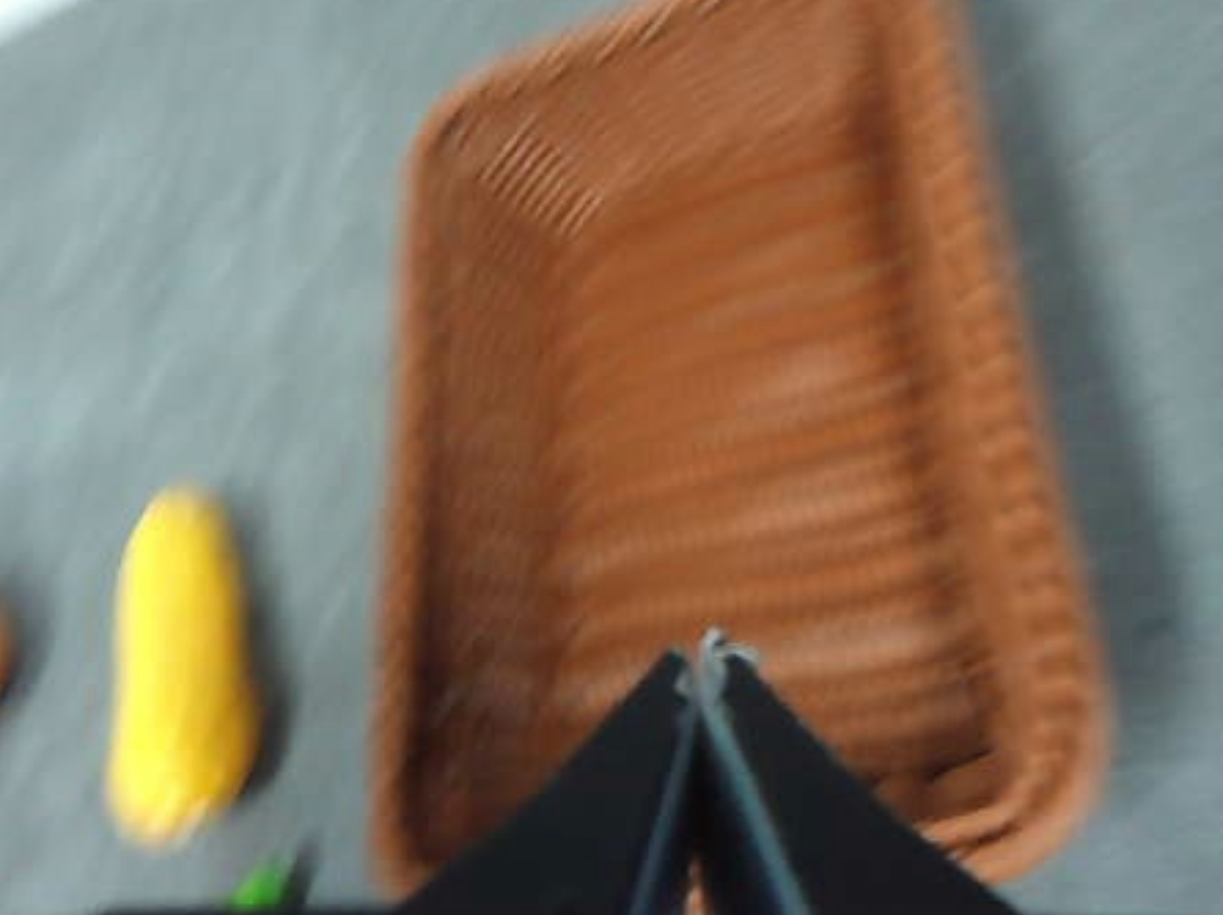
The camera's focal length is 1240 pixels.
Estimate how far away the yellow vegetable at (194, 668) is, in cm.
42.5
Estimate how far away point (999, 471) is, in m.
0.309
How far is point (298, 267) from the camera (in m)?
0.547
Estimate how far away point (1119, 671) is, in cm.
32.6
